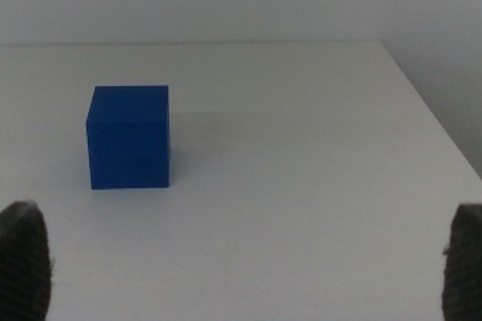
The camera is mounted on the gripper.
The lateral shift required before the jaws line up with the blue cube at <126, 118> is 6.1 centimetres left.
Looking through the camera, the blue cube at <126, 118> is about 40.7 centimetres away.
